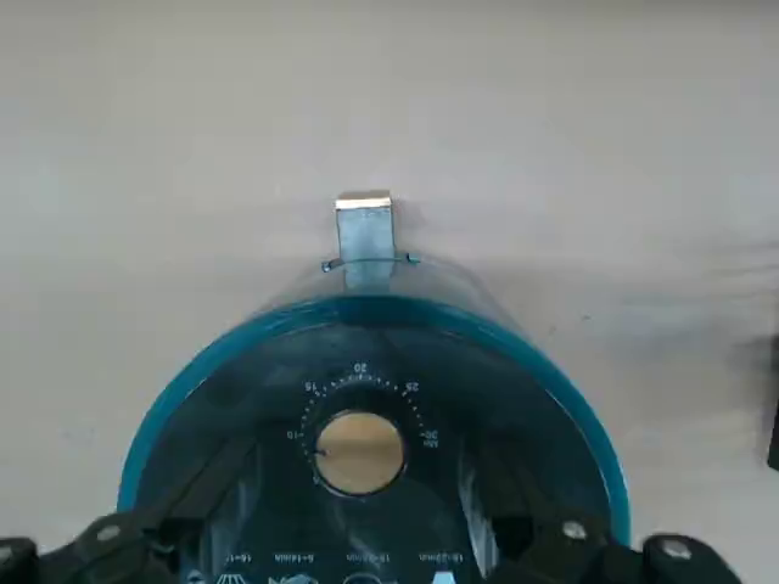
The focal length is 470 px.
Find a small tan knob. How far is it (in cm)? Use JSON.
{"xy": [356, 453], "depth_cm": 16.0}
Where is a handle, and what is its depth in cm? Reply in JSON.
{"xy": [364, 229], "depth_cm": 29.5}
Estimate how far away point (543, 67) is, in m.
0.405
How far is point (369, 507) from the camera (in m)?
0.184
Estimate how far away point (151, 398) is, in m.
0.457
